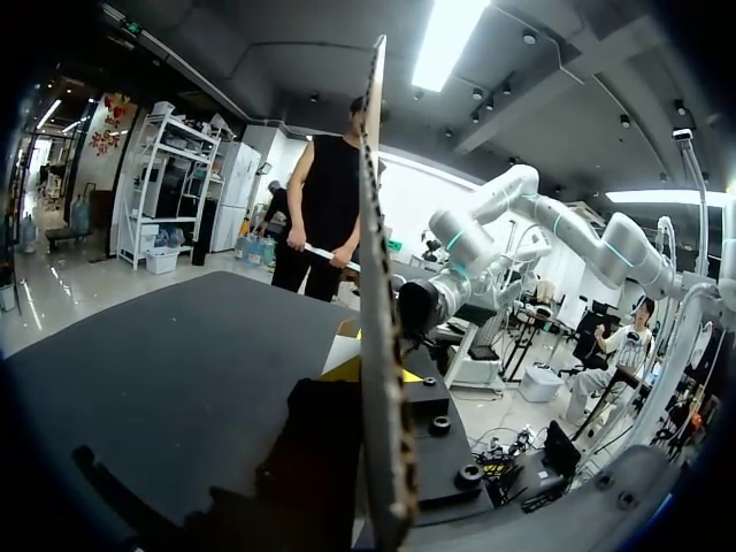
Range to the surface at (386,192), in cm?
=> It's 466.0 cm away.
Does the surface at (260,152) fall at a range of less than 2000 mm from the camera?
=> nope
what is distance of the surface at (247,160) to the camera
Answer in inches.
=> Depth: 139.7 in.
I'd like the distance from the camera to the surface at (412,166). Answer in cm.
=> Around 450.7 cm.
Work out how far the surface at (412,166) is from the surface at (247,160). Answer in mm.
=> Looks like 3133 mm.
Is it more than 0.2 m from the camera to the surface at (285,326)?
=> yep
